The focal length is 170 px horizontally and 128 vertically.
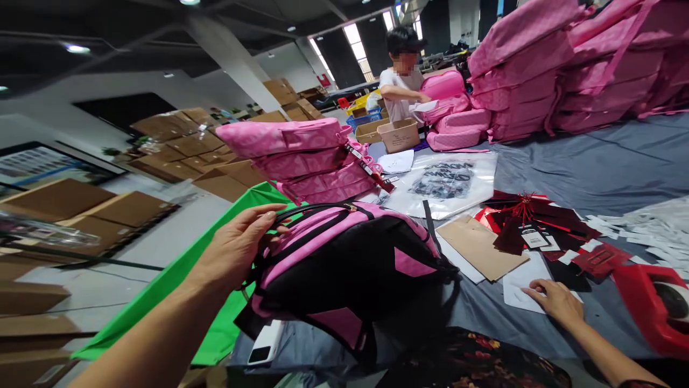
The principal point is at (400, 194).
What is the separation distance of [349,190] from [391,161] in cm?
43.8

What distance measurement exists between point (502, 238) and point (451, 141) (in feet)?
2.735

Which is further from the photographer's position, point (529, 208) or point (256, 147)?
point (256, 147)

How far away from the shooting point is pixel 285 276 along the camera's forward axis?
0.224 meters

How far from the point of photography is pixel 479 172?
897mm

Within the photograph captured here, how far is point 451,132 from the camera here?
1.095 m

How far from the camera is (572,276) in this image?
18.70 inches

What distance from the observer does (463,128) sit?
3.566ft

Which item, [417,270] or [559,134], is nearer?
[417,270]

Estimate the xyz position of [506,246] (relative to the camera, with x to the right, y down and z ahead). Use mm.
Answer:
(355, 231, 568)

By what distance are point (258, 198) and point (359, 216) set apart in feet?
9.232

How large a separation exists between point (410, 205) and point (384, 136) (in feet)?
2.445

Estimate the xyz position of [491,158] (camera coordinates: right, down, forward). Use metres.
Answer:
(0.512, -0.278, 0.960)

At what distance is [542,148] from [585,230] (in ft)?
2.256

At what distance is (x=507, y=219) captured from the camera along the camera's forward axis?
60.6cm

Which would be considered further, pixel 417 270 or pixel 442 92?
pixel 442 92

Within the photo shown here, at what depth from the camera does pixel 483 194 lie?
77.6 cm

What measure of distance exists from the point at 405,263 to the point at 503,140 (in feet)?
3.884

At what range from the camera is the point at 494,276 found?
51.7 centimetres

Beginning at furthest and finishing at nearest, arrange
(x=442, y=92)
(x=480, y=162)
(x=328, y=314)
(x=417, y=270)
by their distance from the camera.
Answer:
(x=442, y=92), (x=480, y=162), (x=417, y=270), (x=328, y=314)

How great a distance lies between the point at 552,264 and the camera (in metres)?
0.509

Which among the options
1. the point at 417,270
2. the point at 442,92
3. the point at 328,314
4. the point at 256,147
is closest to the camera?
the point at 328,314

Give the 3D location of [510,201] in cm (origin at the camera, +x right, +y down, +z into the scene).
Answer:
(45.8, 3.5, 71.0)
